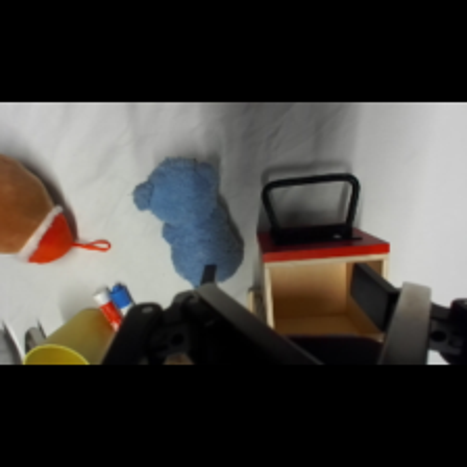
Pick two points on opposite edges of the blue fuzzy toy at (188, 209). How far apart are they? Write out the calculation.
Real span ≈ 13.6 cm
Opposite edges: (161, 165), (230, 275)
Apparent span = √((230 − 161)² + (275 − 165)²) = 130 px
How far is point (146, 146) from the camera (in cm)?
28.3
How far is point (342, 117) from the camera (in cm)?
27.4
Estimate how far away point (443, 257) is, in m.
0.324
